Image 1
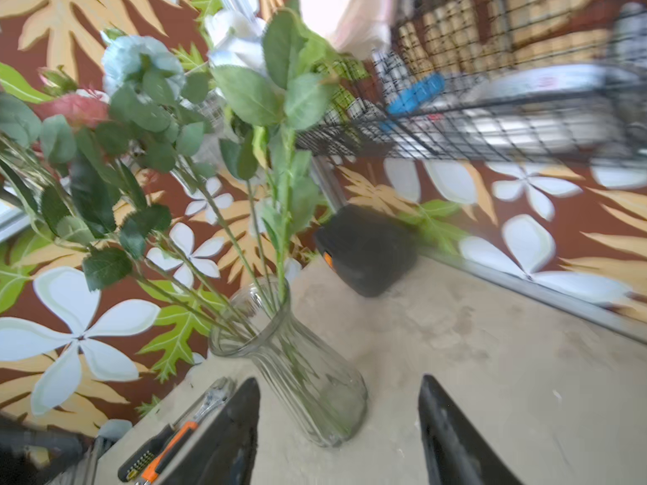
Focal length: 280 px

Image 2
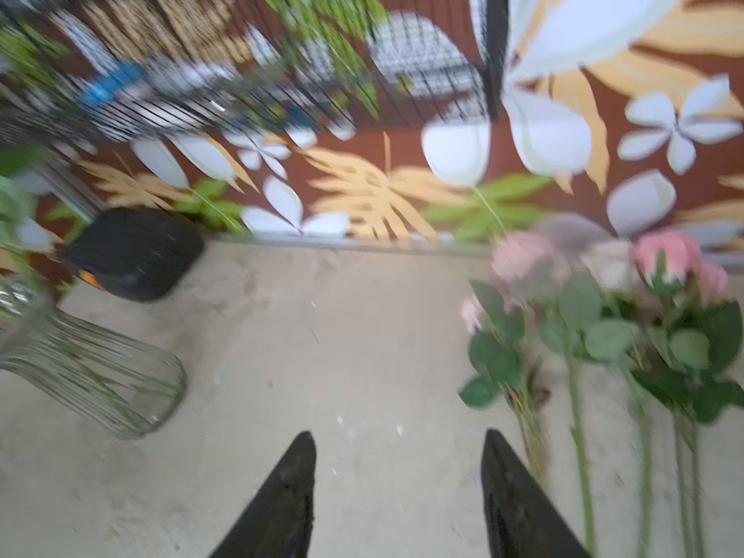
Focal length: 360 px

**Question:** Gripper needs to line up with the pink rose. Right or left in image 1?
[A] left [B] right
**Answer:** [A] left

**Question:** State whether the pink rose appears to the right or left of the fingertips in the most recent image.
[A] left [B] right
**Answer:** [B] right

